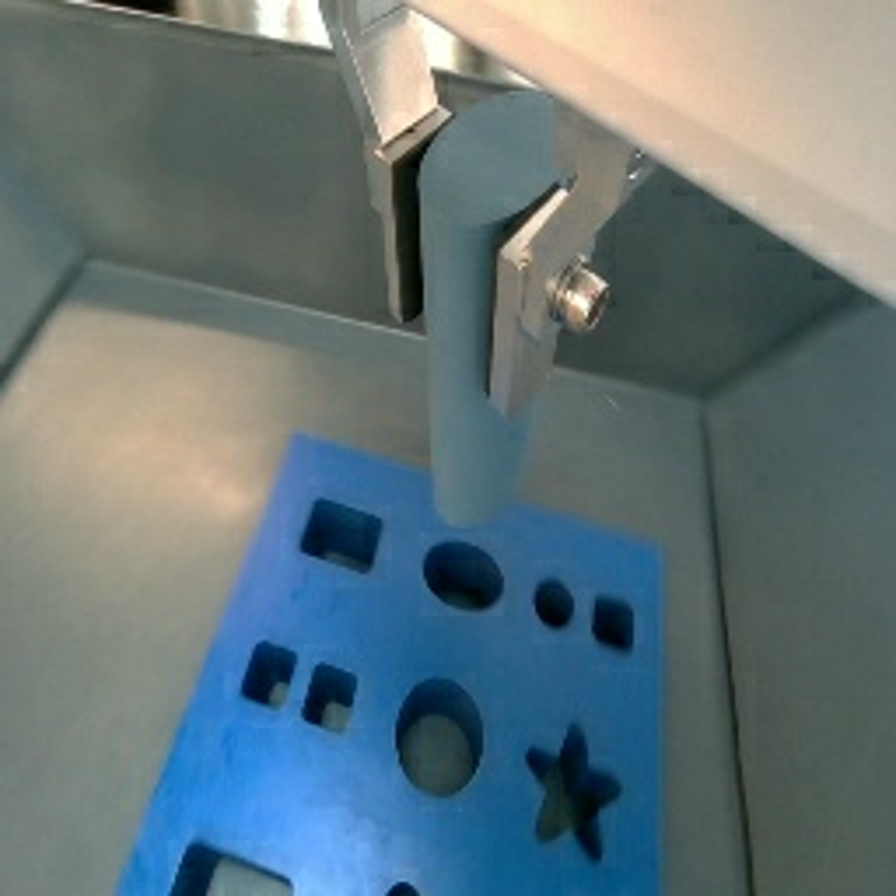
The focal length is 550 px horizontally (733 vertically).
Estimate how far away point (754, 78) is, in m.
0.060
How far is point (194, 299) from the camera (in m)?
0.460
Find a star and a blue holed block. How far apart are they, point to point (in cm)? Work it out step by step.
Star: pixel (575, 799), depth ~ 27.6 cm
Blue holed block: pixel (390, 698), depth ~ 27.3 cm
Offset in the image plane ~ 10.2 cm
Depth offset = 27.6 - 27.3 = 0.3 cm
Straight-line distance = sqrt(offset in the image plane**2 + depth offset**2) = sqrt(10.2**2 + 0.3**2) = 10.2 cm
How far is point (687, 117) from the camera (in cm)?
6.5
